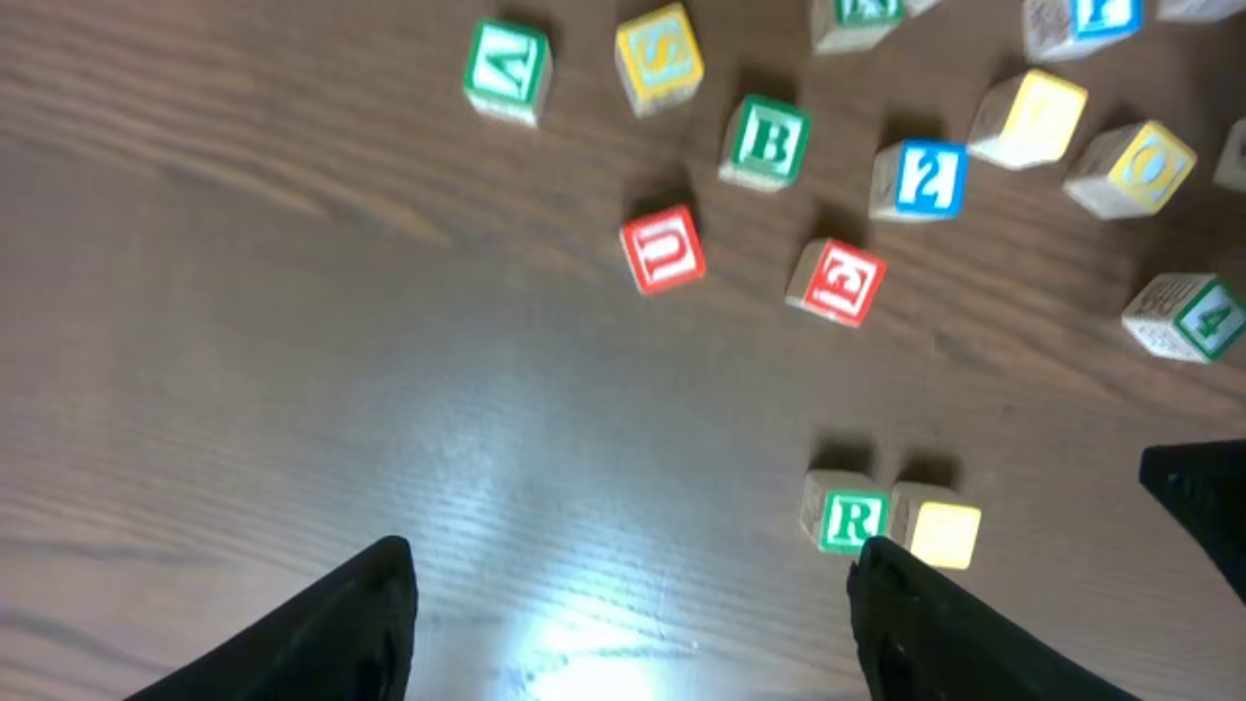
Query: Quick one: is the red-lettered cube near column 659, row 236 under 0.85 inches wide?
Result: No.
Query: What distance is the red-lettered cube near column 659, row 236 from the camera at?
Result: 10.7 inches.
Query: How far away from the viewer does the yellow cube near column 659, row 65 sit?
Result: 10.4 inches.
